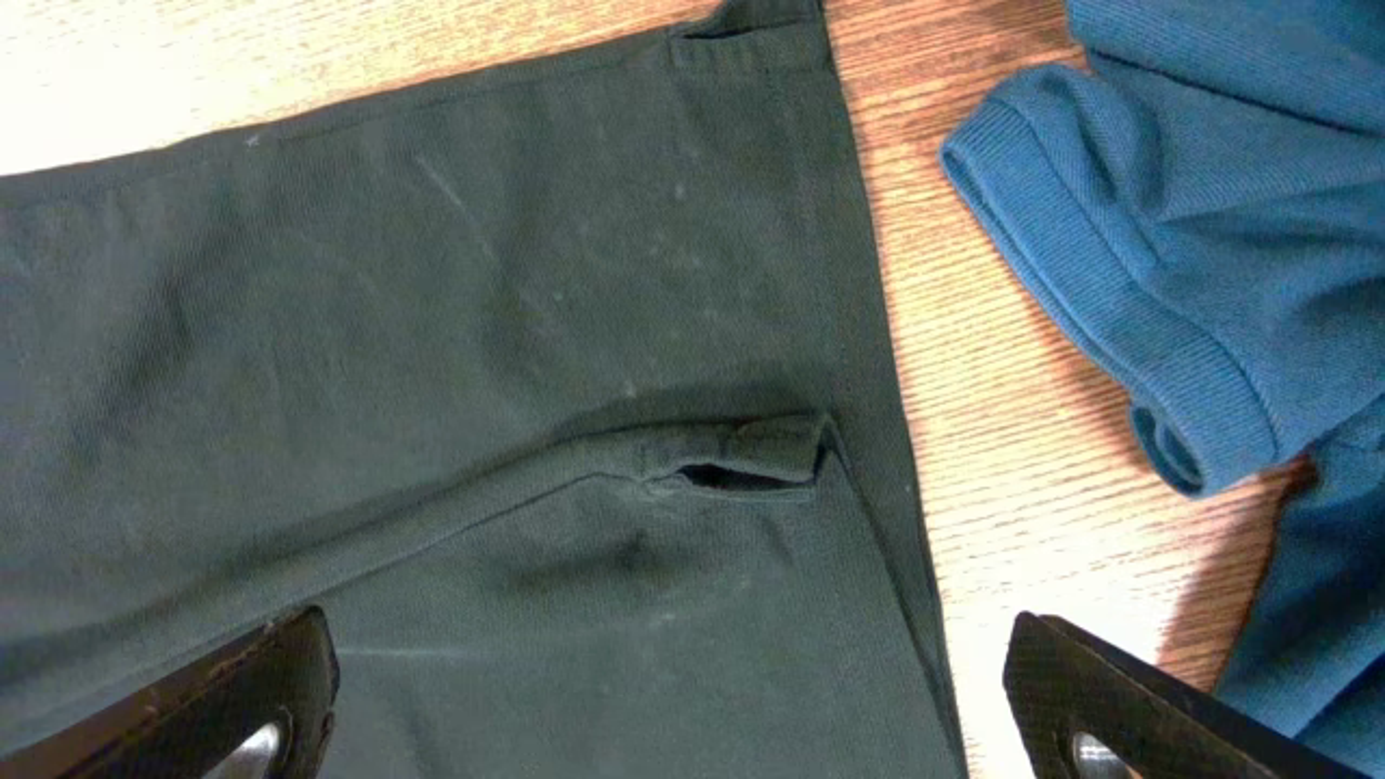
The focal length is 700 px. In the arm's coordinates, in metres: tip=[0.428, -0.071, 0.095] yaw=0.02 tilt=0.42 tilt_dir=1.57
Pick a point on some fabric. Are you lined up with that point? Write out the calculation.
Fabric: pixel (1171, 180)
Where the gripper would land: (684, 506)
Gap right in the image ≈ 0.125 m
Gap up in the image ≈ 0.088 m
Image right, in the arm's axes = (cos(yaw), sin(yaw)) = (cos(0.02), sin(0.02)) = (1.000, 0.020)
Image up, in the arm's axes = (-sin(yaw), cos(yaw)) = (-0.020, 1.000)
Move = gap right × image right + gap up × image up = 0.125 × (1.000, 0.020) + 0.088 × (-0.020, 1.000) = (0.123, 0.090) m
New position = tip + move = (0.428, -0.071) + (0.123, 0.090) = (0.551, 0.019) m
Distance to move = √(0.123² + 0.090²) = 0.152 m
Lined up (within 0.02 m)? 0.152 ≥ 0.02, so no
